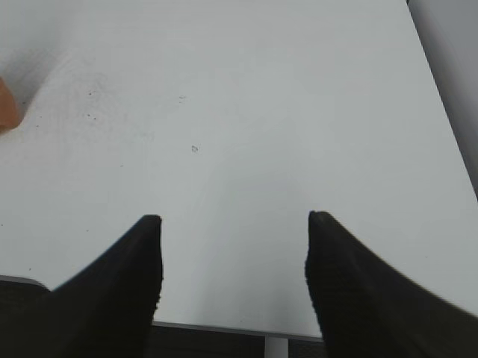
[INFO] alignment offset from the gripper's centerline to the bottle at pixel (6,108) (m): 0.24 left, 0.03 down
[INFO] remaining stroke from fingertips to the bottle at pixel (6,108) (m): 0.28
